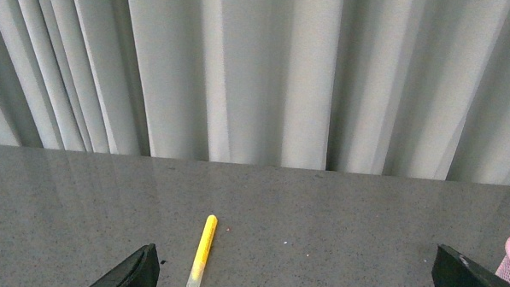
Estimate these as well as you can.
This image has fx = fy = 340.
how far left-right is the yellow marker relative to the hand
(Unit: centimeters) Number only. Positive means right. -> -8.4
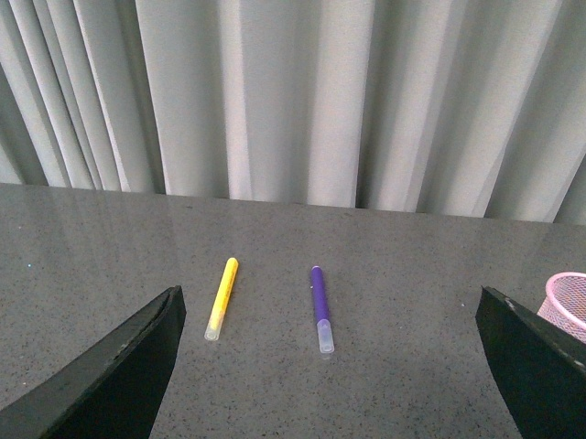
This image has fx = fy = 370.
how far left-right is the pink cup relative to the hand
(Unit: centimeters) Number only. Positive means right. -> 26.7
